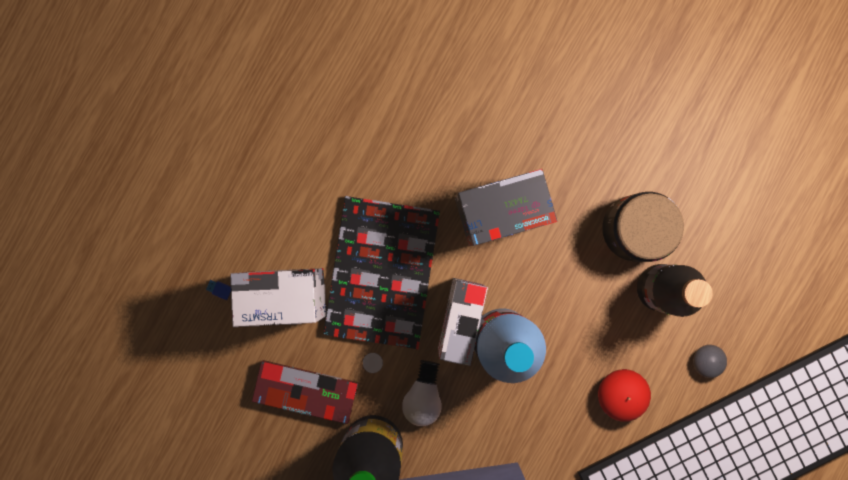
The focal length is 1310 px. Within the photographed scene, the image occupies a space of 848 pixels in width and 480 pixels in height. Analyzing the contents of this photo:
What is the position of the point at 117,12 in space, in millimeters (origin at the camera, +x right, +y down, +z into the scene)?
(-388, -288, 1662)

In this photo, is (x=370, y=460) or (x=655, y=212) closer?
(x=370, y=460)

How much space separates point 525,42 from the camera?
1.661 meters

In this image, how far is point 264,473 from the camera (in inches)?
65.21

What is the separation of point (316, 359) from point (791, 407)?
0.598m

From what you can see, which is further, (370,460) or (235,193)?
(235,193)

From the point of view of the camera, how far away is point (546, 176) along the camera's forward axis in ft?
5.446

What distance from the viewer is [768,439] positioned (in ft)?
5.380

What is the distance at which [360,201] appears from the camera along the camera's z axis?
5.391ft

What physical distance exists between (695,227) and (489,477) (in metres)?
0.409

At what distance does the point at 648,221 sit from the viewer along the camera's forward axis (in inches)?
60.49

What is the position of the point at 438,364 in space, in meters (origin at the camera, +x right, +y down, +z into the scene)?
(0.018, 0.154, 1.627)

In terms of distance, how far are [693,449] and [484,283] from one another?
33.3 cm

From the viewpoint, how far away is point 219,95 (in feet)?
5.449

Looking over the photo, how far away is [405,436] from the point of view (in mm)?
1657

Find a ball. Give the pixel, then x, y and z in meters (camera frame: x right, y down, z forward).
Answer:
[710,361], at (0.352, 0.149, 1.616)

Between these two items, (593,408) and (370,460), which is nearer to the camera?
(370,460)

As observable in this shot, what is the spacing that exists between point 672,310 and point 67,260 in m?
0.753

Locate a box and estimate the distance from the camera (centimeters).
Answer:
(278, 297), 149.9 centimeters
